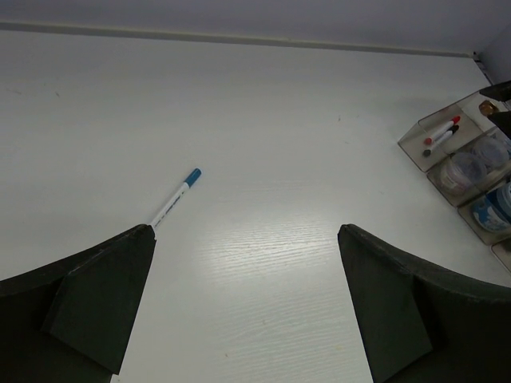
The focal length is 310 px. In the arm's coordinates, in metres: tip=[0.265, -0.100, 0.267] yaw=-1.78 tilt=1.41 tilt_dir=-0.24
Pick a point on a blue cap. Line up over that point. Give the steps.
Blue cap: pixel (194, 175)
Going straight down, the gripper lands at: (207, 315)
Error right in the image ≈ -0.034 m
Error up in the image ≈ 0.182 m
Image right, in the arm's axes = (cos(yaw), sin(yaw)) = (cos(-1.78), sin(-1.78)) = (-0.208, -0.978)
Image up, in the arm's axes = (-sin(yaw), cos(yaw)) = (0.978, -0.208)
Move = error right · image right + error up · image up = -0.034 · (-0.208, -0.978) + 0.182 · (0.978, -0.208) = (0.185, -0.005) m
Goal = tip + move = (0.265, -0.100) + (0.185, -0.005) = (0.450, -0.105) m
Length of the move = √(0.185² + (-0.005)²) = 0.185 m
Lined up before moving (within 0.02 m)? 0.185 ≥ 0.02, so no
